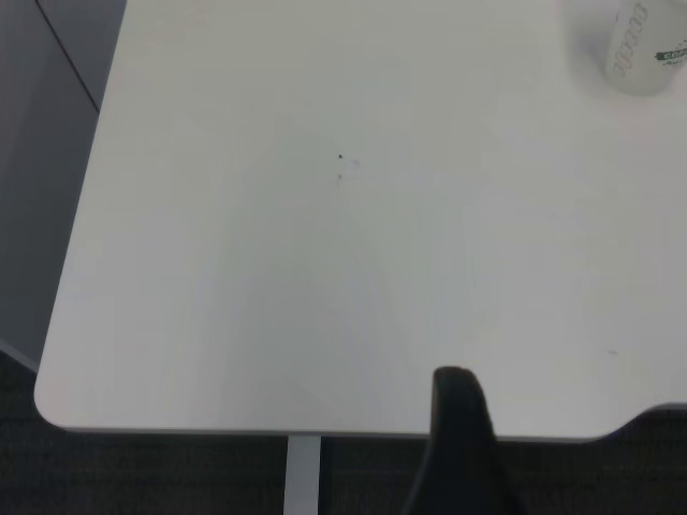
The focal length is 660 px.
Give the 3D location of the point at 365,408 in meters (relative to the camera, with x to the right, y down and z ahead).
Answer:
(0.010, 0.100, 0.460)

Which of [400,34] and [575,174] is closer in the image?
[575,174]

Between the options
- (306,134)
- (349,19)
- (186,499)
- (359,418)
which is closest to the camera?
(359,418)

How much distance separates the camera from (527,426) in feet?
1.484

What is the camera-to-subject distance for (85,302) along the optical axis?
19.81 inches

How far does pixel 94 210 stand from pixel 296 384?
0.225 meters

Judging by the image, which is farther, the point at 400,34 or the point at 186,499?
the point at 186,499

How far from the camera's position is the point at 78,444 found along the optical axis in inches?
50.33

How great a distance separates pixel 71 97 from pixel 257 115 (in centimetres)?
53.8

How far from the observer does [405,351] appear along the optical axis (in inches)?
18.81

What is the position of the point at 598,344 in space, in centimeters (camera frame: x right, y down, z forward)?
(17.8, 5.7, 47.6)

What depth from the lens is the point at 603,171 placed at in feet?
1.778

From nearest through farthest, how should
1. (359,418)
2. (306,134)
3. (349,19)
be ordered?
(359,418), (306,134), (349,19)

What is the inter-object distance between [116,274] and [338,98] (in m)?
0.242

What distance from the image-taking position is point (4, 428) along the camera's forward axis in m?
1.299

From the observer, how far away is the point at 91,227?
532 millimetres

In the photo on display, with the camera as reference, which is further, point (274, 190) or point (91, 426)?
point (274, 190)

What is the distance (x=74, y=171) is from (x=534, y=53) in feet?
2.374

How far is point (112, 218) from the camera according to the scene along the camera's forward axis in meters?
0.535

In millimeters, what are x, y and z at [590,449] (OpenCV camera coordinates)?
(451, 346, 1248)

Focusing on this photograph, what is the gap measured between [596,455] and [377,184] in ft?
3.045

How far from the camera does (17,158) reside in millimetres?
879

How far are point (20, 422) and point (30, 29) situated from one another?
2.590ft
